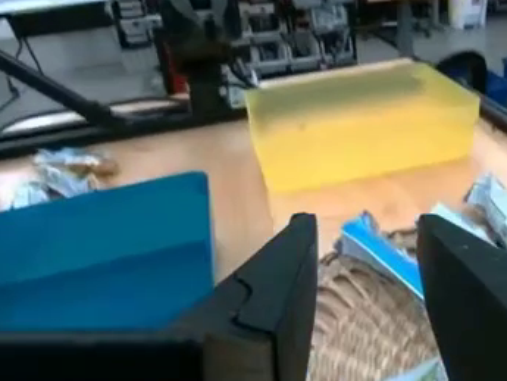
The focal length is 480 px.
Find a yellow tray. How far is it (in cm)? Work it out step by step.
Position in the image: (413, 119)
Opposite edges: (254, 143), (477, 98)
Span in the image = √((477 − 254)² + (143 − 98)²) = 227 px
True span ≈ 24.7 cm
Depth = focal length × true span / span in the image = 480 × 24.7 / 227 = 52.2 cm
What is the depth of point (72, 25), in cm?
370.7
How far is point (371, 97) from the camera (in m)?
0.698
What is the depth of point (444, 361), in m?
0.090
